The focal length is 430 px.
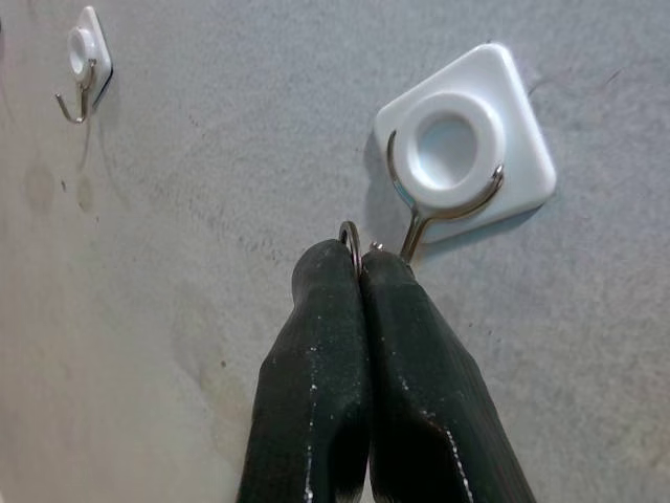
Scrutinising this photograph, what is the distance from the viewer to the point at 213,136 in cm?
18.5

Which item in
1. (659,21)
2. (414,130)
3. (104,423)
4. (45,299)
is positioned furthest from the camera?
(45,299)

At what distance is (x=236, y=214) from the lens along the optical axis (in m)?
0.183

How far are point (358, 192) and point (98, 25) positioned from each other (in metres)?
0.199

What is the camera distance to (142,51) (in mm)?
211

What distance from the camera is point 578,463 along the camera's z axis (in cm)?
10.4

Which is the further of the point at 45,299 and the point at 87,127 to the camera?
the point at 45,299

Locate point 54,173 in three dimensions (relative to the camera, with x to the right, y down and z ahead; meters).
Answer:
(-0.216, -0.056, 0.323)

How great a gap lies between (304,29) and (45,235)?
336 millimetres

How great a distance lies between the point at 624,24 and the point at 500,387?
90mm

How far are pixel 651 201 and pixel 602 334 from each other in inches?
1.24

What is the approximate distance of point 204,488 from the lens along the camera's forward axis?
23.1cm

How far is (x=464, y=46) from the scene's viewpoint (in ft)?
0.354

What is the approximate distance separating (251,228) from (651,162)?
13.5 centimetres

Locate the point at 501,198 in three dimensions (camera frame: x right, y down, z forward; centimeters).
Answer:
(4.1, -1.2, 10.4)

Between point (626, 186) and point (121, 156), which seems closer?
point (626, 186)

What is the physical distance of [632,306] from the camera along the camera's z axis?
9.2cm

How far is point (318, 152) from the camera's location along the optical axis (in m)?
0.147

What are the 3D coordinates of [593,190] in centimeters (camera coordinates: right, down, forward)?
(5.8, -1.3, 9.4)

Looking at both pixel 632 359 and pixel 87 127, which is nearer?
pixel 632 359

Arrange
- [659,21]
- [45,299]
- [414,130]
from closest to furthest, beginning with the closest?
[659,21], [414,130], [45,299]

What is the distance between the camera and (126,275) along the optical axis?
26.0 cm

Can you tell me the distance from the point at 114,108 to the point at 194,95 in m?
0.080
